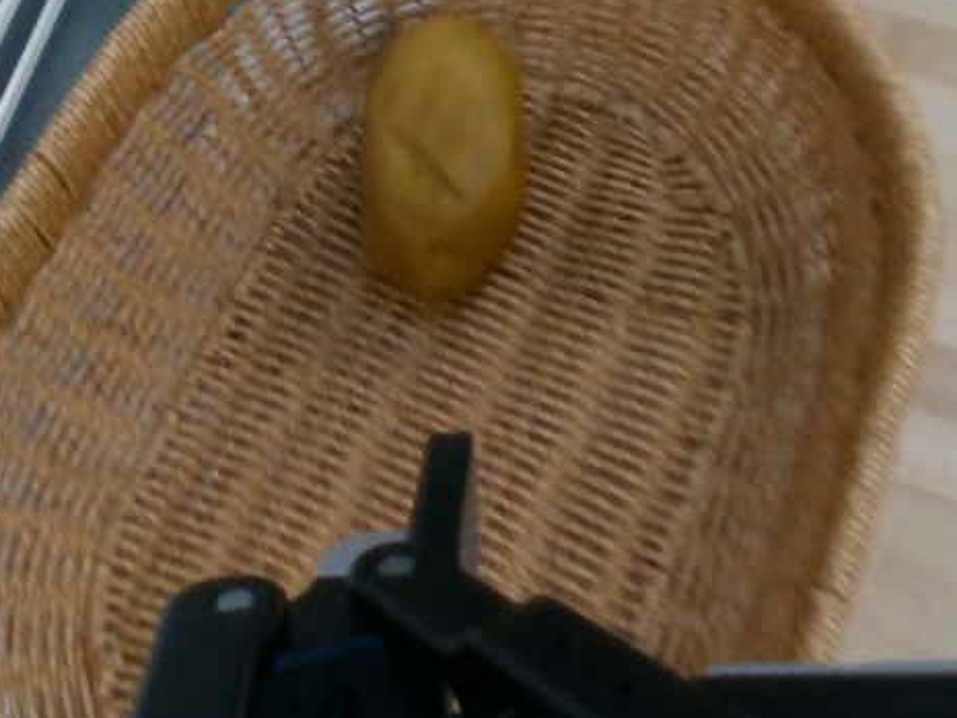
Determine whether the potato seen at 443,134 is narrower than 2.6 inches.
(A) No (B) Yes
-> (B) Yes
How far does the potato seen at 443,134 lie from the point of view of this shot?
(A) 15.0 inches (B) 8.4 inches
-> (A) 15.0 inches
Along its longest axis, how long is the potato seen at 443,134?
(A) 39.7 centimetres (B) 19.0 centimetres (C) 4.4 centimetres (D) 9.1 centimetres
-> (D) 9.1 centimetres
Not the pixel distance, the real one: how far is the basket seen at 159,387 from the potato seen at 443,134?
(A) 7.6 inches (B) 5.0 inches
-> (B) 5.0 inches
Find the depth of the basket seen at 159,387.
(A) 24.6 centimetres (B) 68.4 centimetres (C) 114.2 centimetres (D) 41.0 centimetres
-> (D) 41.0 centimetres
